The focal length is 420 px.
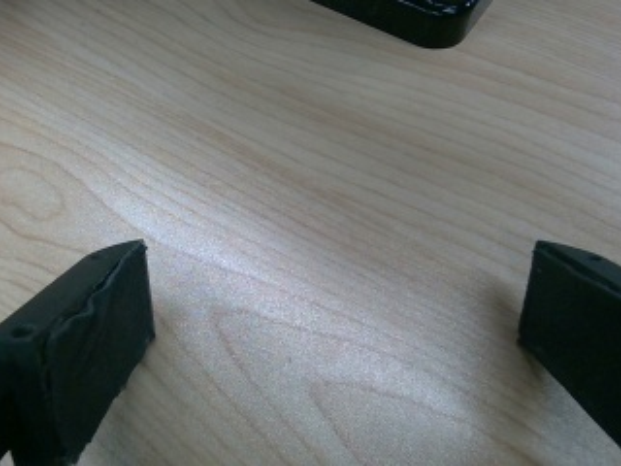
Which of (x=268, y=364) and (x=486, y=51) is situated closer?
(x=268, y=364)

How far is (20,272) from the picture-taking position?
0.104 metres

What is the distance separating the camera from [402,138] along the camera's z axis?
12.6 centimetres

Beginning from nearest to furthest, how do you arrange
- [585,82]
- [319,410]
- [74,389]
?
[74,389] < [319,410] < [585,82]

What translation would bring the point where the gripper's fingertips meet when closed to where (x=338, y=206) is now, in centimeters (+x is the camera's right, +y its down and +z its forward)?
(0.2, -1.3, 0.2)

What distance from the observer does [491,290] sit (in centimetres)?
10.4

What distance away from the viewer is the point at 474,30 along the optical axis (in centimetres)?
14.9

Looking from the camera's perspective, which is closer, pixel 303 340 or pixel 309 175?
pixel 303 340

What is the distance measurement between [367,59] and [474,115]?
0.131 ft

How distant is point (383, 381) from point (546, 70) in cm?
11.6

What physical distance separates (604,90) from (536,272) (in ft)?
0.307

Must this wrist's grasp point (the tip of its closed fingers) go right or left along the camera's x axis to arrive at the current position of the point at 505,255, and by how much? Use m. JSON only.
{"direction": "right", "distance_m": 0.044}

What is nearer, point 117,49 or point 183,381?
point 183,381

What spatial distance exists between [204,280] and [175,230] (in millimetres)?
17

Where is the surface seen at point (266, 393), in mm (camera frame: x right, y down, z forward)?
(-10, 35, 92)

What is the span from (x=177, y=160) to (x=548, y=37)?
0.133m

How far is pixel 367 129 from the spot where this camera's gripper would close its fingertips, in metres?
0.042

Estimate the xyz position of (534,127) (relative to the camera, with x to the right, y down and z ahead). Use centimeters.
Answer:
(6.8, -3.2, 12.9)

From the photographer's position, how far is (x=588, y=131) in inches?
5.06

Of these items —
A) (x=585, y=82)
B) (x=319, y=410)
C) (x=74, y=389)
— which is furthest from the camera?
(x=585, y=82)

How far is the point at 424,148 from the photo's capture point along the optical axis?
124 millimetres

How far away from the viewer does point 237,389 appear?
92mm

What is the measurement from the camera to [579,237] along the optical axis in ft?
0.365

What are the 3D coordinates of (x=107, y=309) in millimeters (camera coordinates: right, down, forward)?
(-34, 13, 69)

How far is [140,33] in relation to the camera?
147 mm

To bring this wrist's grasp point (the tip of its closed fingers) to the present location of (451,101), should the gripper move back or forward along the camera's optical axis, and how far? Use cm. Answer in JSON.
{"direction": "forward", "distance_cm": 2.0}

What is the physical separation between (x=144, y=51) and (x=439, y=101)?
0.100 m
